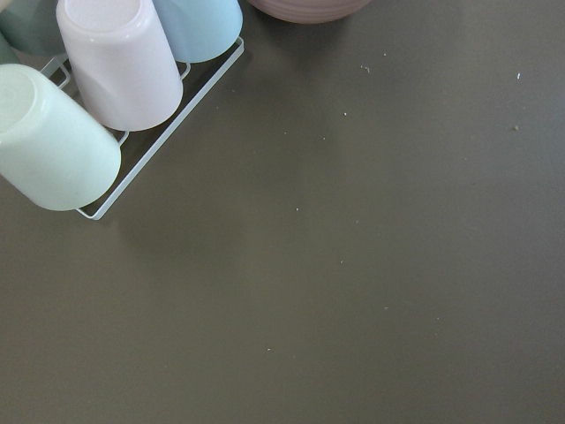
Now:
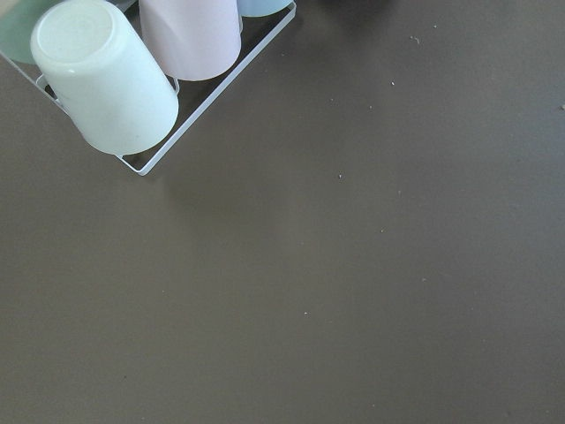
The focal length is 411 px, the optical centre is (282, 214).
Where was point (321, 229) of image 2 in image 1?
[280, 264]
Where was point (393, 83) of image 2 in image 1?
[345, 113]
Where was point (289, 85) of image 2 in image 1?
[241, 121]
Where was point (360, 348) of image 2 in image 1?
[325, 383]
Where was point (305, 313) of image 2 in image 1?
[268, 351]
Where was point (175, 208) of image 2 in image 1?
[130, 252]
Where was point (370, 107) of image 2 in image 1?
[323, 138]
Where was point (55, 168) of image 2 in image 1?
[6, 218]
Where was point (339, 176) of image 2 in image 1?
[296, 209]
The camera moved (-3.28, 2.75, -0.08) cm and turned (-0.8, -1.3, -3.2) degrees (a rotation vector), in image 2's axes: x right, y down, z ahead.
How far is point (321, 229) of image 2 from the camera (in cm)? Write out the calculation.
In image 1: (280, 264)
Lens distortion: small
Corrected for the turn = (280, 264) rotated by (0.8, 1.3, 3.2) degrees = (287, 258)
Parallax in x = 287 - 321 = -34 px
Pixels from centre = 287 - 282 = 5 px
Depth = (focal length * move right - pixels from centre * move ahead) / parallax = (411 * (-3.28) - 5 * (-0.08)) / (-34) = (-1348.08 - (-0.4)) / (-34) = -1347.68 / (-34) = 39.6 cm
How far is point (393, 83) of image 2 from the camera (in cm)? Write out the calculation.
In image 1: (345, 113)
Lens distortion: small
Corrected for the turn = (345, 113) rotated by (0.8, 1.3, 3.2) degrees = (361, 110)
Parallax in x = 361 - 393 = -32 px
Pixels from centre = 361 - 282 = 79 px
Depth = (focal length * move right - pixels from centre * move ahead) / parallax = (411 * (-3.28) - 79 * (-0.08)) / (-32) = (-1348.08 - (-6.32)) / (-32) = -1341.76 / (-32) = 41.9 cm
